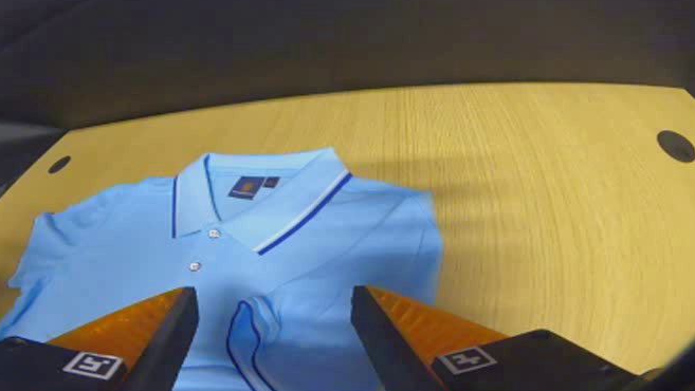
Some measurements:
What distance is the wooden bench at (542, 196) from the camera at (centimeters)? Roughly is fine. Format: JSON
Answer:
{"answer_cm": 25}
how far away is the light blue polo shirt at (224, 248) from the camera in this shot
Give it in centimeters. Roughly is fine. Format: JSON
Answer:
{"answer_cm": 26}
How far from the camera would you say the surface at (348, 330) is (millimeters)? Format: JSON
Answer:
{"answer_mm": 198}
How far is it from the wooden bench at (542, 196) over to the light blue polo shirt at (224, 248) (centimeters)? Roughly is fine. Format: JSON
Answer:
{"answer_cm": 26}
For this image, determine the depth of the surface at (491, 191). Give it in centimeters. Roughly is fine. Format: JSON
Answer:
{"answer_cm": 26}
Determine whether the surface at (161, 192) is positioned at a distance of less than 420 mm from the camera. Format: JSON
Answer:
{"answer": true}
